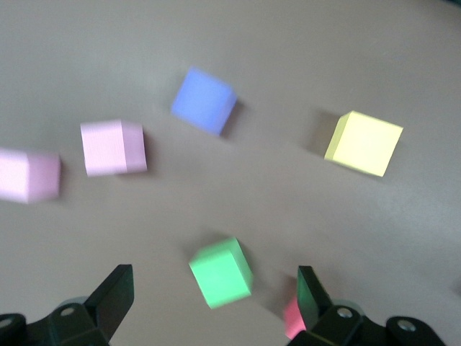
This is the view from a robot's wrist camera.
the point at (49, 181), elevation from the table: 19 mm
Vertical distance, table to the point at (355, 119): 62 mm
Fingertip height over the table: 254 mm
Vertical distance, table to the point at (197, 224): 0 mm
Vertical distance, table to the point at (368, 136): 63 mm
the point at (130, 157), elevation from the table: 47 mm
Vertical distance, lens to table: 410 mm
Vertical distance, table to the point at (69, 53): 0 mm
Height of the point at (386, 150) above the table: 62 mm
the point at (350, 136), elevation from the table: 62 mm
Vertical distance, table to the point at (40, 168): 38 mm
